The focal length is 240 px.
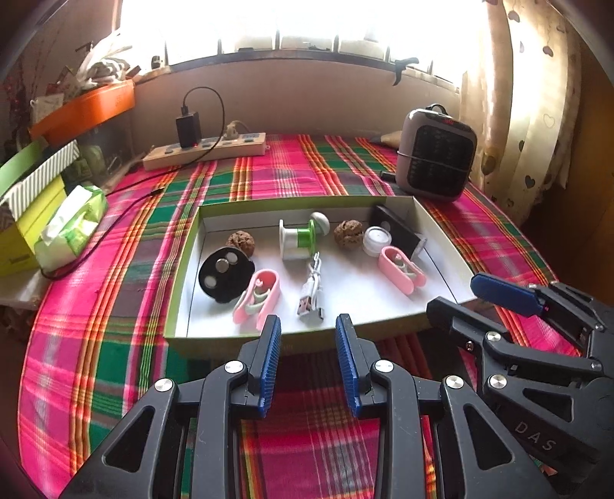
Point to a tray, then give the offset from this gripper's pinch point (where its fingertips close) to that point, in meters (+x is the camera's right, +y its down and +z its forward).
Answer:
(179, 291), offset (-0.091, -0.013, 0.023)

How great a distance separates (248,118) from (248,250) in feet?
1.452

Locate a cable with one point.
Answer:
(311, 285)

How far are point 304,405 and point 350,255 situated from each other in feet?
0.464

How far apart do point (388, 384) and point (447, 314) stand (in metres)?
0.062

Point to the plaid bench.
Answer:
(96, 307)

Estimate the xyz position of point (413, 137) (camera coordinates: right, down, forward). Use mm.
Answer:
(145, -165, 263)

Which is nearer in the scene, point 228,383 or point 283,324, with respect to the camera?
point 228,383

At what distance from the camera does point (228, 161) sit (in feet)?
1.232

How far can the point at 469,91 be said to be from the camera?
35.2 centimetres

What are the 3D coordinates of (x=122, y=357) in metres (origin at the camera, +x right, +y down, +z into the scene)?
(-0.148, 0.078, 0.136)

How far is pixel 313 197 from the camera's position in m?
0.232

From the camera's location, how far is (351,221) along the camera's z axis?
217 mm

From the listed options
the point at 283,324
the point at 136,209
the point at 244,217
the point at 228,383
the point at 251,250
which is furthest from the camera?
the point at 136,209

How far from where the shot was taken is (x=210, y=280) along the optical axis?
17.4cm

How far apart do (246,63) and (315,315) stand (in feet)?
1.811

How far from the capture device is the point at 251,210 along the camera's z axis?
230 millimetres

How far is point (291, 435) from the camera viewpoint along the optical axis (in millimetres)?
117

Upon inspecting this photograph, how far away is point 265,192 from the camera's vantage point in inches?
11.81

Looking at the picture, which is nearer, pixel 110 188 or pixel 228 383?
pixel 228 383
